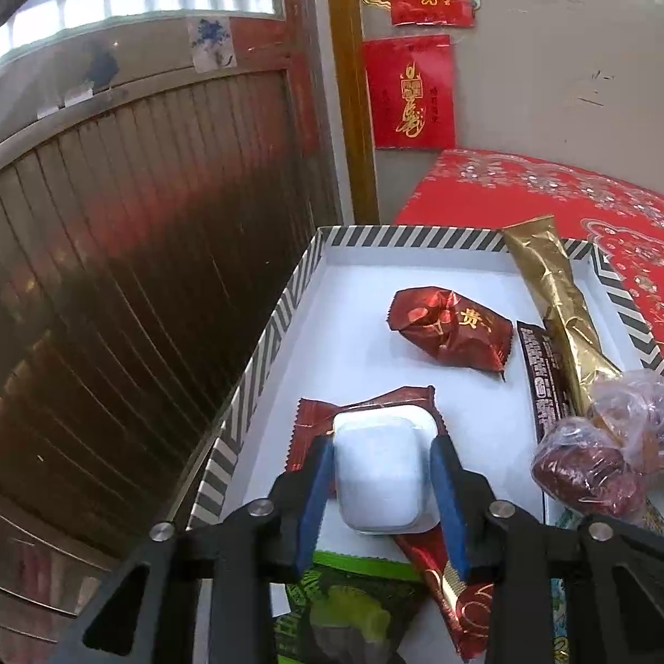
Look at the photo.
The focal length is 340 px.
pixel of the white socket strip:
No white socket strip in this image.
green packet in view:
Yes.
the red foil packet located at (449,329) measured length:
7.4 cm.
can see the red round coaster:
No.
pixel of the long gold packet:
(559,301)
